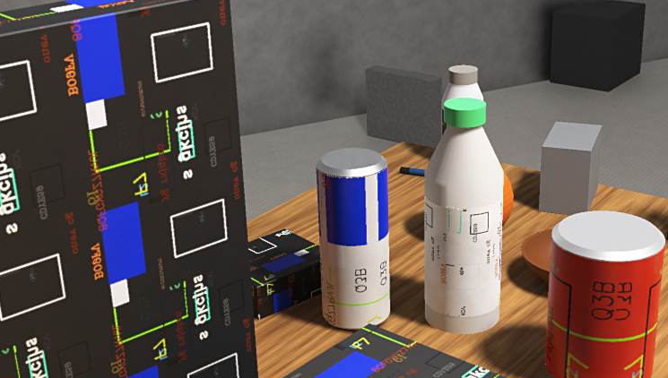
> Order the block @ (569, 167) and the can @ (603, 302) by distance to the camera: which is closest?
The can.
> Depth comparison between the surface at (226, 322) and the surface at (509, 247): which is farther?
The surface at (509, 247).
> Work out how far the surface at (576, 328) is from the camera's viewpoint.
68.8 cm.
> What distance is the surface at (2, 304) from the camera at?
56.2 cm.
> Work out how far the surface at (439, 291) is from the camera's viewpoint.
78.2 cm.
